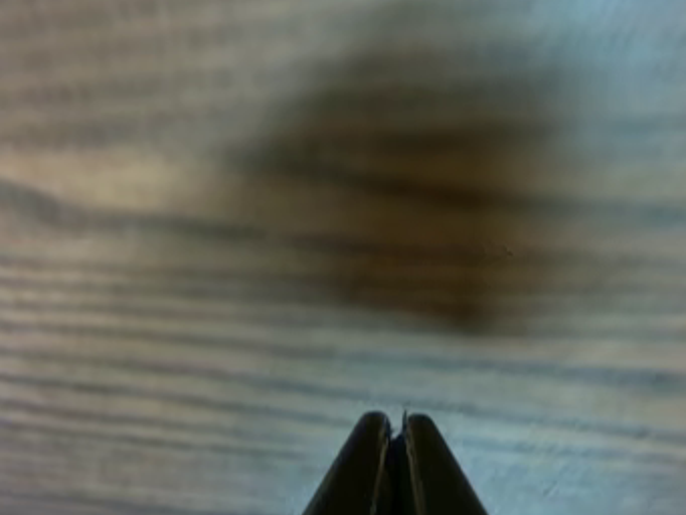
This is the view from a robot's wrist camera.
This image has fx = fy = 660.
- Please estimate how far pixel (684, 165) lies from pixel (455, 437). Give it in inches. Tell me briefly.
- Close to 2.5 inches.
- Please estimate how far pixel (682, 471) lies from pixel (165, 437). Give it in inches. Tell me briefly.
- Close to 3.9 inches.
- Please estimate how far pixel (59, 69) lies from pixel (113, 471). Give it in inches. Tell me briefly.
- Close to 3.2 inches.
